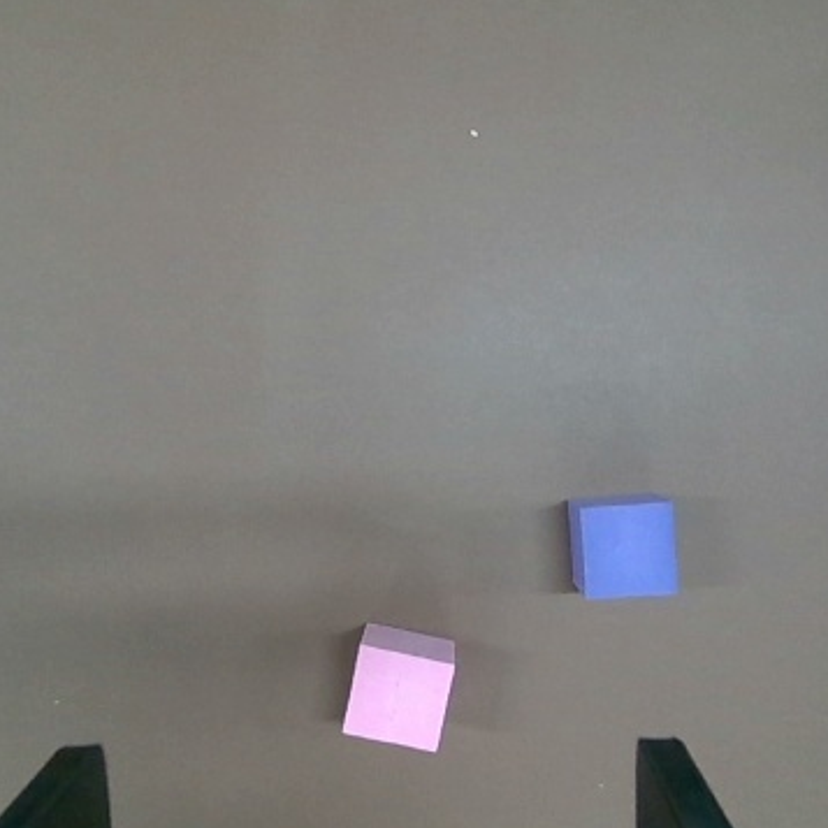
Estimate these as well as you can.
The loose pink block: how wide? In inches, please. Answer: 2.5
Depth of the loose pink block from the viewer? In inches, please. Answer: 22.9
